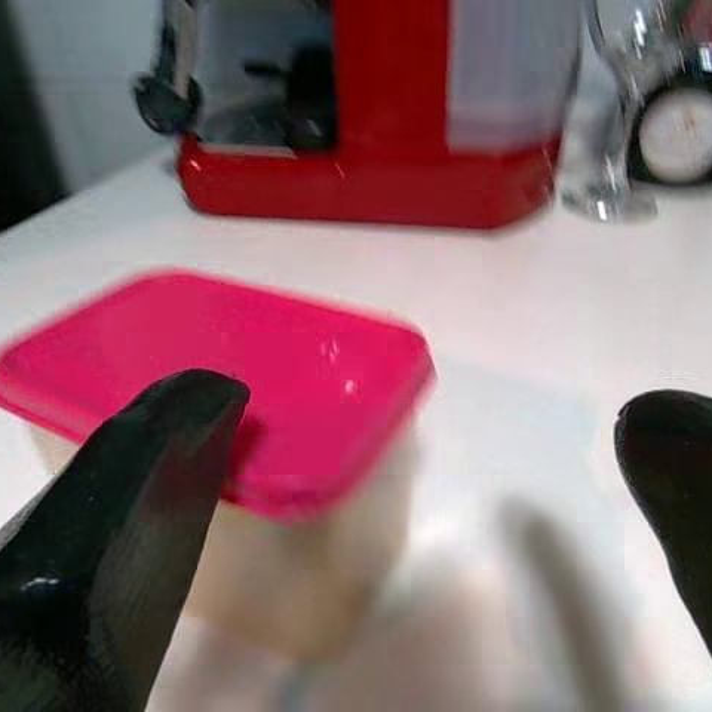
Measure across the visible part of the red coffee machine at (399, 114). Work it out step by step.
Physical size ≈ 29.0 cm
Opposite edges: (141, 114), (564, 114)
Apparent size = 564 - 141 = 423 px
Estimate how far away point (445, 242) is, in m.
0.38
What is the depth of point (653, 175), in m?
0.45
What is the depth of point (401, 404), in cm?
13.4
